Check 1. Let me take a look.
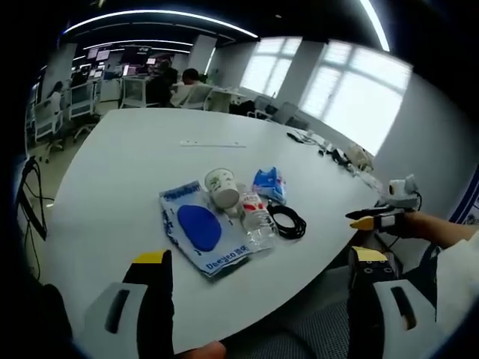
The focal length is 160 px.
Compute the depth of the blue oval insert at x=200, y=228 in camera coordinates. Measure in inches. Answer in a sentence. Along the camera's viewing axis, the blue oval insert at x=200, y=228 is 11.3 inches out.
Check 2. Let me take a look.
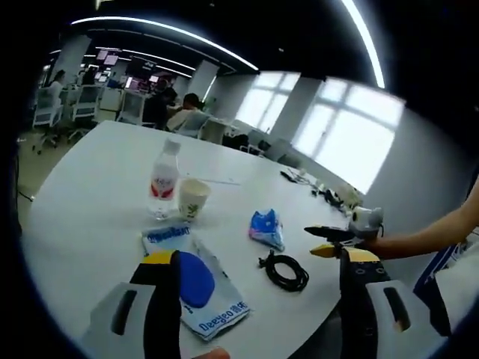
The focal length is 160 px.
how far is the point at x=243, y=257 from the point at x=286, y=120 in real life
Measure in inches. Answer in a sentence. The distance of the point at x=286, y=120 from the point at x=243, y=257 is about 127.5 inches.
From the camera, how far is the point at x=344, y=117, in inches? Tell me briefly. The depth of the point at x=344, y=117 is 89.0 inches.
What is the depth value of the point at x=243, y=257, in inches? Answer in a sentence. Looking through the camera, the point at x=243, y=257 is about 12.8 inches away.
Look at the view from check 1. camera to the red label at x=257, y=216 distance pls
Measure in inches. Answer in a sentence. Relative to the camera, the red label at x=257, y=216 sits at a depth of 12.7 inches.
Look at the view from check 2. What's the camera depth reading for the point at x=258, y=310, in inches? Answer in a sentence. In camera coordinates, the point at x=258, y=310 has a depth of 8.4 inches.
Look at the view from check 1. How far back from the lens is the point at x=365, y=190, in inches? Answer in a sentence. From the look of it, the point at x=365, y=190 is 35.4 inches from the camera.
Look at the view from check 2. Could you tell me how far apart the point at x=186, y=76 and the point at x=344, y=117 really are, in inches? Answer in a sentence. The point at x=344, y=117 lies at a distance from the point at x=186, y=76 of about 227.0 inches.
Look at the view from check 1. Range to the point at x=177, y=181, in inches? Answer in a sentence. Relative to the camera, the point at x=177, y=181 sits at a depth of 15.0 inches.
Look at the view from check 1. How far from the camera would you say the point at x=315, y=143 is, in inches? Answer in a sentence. In camera coordinates, the point at x=315, y=143 has a depth of 53.9 inches.
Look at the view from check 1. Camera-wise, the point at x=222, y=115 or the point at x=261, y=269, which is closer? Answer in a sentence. Looking at the point at x=222, y=115 and the point at x=261, y=269, the camera sits closer to the point at x=261, y=269.
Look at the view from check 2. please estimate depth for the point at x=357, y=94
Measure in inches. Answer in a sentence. The point at x=357, y=94 appears at a camera distance of 81.1 inches.
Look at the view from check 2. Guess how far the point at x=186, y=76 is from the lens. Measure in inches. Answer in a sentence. From the look of it, the point at x=186, y=76 is 184.3 inches from the camera.
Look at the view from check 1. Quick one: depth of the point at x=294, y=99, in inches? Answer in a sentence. The distance between the lens and the point at x=294, y=99 is 109.6 inches.
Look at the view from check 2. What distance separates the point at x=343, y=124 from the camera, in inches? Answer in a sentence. From the lens, the point at x=343, y=124 is about 89.4 inches away.
